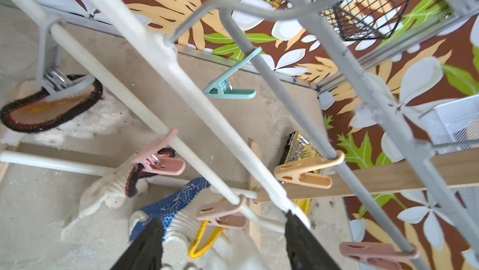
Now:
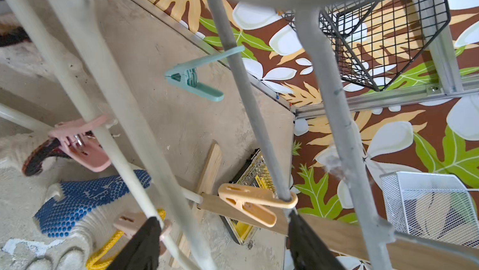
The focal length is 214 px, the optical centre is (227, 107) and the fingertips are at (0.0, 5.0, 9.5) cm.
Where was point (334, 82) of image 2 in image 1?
[338, 46]
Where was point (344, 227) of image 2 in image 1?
[393, 167]
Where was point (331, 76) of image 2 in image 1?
[335, 42]
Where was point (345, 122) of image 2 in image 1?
[358, 74]
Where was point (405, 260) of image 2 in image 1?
[459, 173]
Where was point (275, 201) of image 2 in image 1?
[325, 162]
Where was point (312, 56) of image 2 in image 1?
[314, 31]
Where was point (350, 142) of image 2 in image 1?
[368, 87]
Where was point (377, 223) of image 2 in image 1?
[415, 144]
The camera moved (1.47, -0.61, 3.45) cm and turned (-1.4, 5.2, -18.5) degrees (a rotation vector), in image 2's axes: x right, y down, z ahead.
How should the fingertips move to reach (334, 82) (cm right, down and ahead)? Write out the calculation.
In image 1: (338, 46)
Lens distortion: small
With the camera's turn undone = (338, 46) rotated by (1.4, -5.2, 18.5) degrees = (329, 77)
Disparity in x = 329 − 334 = -5 px, too small to triangulate
Depth by eye ≈ 11.6 cm
Right of the camera = (x − centre x) × depth / focal length = (334 − 227) × 11.6 / 214 = 5.8 cm
Down from the camera = (y − centre y) × depth / focal length = (82 − 107) × 11.6 / 214 = -1.4 cm
Offset = (right, down, depth) − fingertips = (5.8, -1.4, 11.6) − (0.0, 5.0, 9.5) = (5.8, -6.4, 2.1) cm
Between the fingers? no
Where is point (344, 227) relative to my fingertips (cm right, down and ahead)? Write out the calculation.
In image 1: (393, 167)
Lens distortion: small, but non-square pixels can throw off triangulation
Depth by eye ≈ 21.7 cm
Right of the camera ≈ 12.0 cm
Down from the camera ≈ 11.4 cm
Offset = (right, down, depth) − fingertips = (12.0, 11.4, 21.7) − (0.0, 5.0, 9.5) = (12.0, 6.4, 12.2) cm
Between the fingers? no
